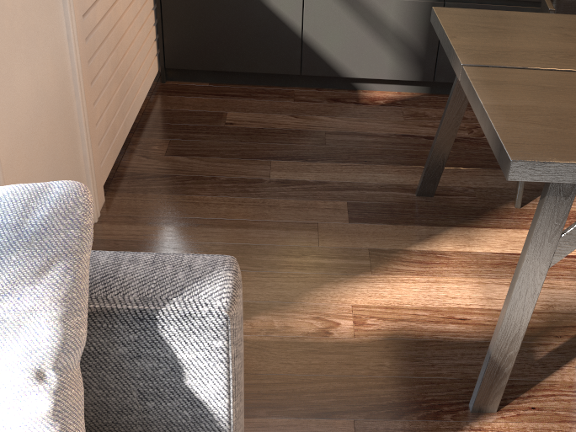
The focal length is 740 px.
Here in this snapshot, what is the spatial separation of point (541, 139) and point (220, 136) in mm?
1762

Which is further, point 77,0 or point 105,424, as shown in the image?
point 77,0

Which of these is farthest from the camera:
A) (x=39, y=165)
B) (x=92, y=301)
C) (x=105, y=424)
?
(x=39, y=165)

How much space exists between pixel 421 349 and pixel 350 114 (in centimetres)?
158

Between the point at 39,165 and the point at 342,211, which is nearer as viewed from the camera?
the point at 39,165

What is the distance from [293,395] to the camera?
1.81 metres

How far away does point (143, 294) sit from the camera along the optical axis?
108 cm

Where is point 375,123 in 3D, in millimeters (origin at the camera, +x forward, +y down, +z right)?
(3250, -404, 381)

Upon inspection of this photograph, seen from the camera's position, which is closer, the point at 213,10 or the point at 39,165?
the point at 39,165

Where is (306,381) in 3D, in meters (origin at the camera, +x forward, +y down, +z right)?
(1.85, 0.42, 0.05)

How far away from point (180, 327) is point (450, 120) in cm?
167

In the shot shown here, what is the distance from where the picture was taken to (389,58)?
3.46 metres

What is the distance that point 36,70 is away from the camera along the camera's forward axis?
192 cm

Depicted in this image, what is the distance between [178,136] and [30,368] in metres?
2.20

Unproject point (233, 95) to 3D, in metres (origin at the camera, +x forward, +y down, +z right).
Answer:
(3.46, -0.55, -0.25)

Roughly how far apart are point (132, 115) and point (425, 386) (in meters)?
1.71

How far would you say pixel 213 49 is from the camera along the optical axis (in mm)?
3464

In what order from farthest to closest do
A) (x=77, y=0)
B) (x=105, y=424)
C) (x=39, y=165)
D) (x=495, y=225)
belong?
(x=495, y=225), (x=77, y=0), (x=39, y=165), (x=105, y=424)

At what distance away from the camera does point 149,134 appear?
10.1ft

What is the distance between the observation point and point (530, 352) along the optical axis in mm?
1966

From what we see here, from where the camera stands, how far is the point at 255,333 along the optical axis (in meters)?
2.01

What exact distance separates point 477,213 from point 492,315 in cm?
59

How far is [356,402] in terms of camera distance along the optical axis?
70.6 inches
